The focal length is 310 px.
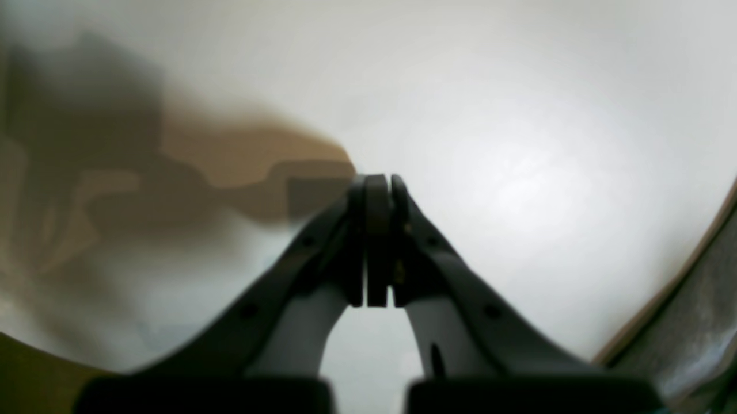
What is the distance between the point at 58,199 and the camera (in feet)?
0.386

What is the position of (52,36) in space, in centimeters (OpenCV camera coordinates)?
(-10.5, -5.7, 9.9)

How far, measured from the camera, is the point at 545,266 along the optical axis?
0.533ft

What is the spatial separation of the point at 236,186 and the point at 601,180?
165 mm

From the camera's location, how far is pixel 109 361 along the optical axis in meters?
0.146

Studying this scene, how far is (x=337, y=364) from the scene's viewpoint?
0.547ft

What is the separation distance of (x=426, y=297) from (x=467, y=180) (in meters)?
0.072

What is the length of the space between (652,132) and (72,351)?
0.939 feet

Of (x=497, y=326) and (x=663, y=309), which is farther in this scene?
(x=663, y=309)

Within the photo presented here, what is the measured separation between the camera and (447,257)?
0.080 meters

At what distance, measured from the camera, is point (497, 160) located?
0.137 meters

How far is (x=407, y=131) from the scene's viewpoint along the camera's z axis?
0.127 metres

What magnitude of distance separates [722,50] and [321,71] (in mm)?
172

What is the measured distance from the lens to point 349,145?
12.5cm

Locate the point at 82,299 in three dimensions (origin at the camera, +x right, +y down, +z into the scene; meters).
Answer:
(-0.127, 0.038, 0.133)

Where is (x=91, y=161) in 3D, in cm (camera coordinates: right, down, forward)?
(-10.5, -1.8, 11.4)

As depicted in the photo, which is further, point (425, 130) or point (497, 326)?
point (425, 130)

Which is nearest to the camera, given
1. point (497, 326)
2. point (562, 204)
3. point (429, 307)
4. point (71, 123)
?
point (497, 326)

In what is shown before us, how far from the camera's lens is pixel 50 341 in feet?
0.455

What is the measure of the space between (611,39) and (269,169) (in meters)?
0.147

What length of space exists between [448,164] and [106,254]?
0.483ft

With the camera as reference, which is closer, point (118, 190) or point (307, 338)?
point (307, 338)

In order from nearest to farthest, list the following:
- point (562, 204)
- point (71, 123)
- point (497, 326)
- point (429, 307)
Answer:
point (497, 326)
point (429, 307)
point (71, 123)
point (562, 204)
